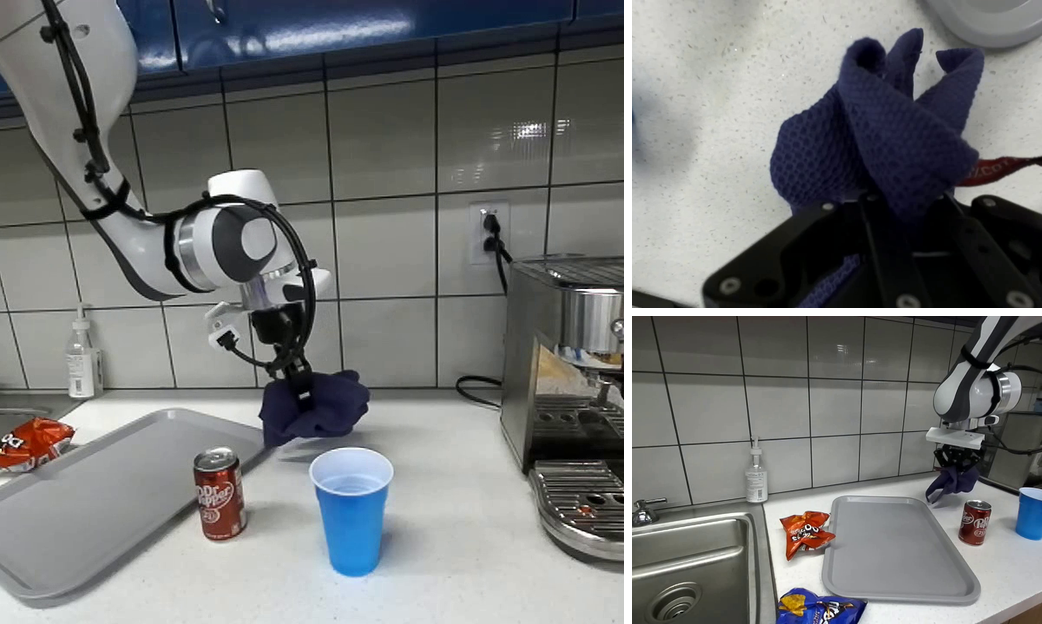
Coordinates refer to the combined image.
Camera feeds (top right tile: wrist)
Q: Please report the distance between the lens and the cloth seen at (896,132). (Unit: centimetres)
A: ~12 centimetres
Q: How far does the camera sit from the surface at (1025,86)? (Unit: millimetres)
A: ~256 millimetres
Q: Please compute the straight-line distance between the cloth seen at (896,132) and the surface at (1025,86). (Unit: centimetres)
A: ~19 centimetres
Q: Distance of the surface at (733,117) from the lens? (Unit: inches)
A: ~10 inches
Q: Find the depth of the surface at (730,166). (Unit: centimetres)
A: ~28 centimetres
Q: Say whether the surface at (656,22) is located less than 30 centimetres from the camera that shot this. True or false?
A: true
